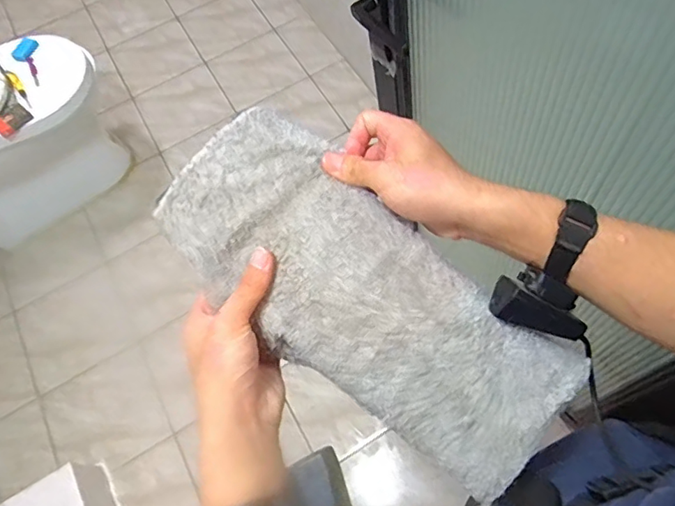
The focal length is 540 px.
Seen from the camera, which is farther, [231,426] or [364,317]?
[364,317]

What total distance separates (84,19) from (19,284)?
1.180 meters

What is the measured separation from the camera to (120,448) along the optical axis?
1.505 m

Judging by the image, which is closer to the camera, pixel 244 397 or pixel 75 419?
pixel 244 397

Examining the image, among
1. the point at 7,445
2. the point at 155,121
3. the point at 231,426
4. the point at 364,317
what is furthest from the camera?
the point at 155,121

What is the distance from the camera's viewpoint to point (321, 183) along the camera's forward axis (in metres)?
0.433

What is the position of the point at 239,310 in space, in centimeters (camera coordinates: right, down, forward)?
(-7.0, 4.1, 40.2)

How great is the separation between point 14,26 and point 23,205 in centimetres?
105.1

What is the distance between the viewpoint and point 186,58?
7.048 ft

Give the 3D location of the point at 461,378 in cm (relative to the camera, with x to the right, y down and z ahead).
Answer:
(9.4, 9.4, 40.2)

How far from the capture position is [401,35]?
0.722 meters

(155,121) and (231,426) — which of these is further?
(155,121)

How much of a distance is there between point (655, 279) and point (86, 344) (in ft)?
5.481

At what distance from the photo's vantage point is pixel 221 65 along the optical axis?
6.954 ft

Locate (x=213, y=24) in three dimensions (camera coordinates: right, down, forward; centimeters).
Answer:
(-50.4, -93.7, 220.3)

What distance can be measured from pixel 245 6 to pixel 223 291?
2107 millimetres

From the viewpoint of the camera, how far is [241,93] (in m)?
2.029

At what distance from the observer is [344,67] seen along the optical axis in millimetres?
1961

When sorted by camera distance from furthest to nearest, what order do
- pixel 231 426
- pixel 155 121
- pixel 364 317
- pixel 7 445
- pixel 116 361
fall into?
pixel 155 121 → pixel 116 361 → pixel 7 445 → pixel 364 317 → pixel 231 426

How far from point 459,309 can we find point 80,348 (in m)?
1.555

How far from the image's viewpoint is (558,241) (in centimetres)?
38.0

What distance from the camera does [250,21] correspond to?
2.177 metres

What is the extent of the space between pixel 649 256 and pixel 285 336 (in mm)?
274
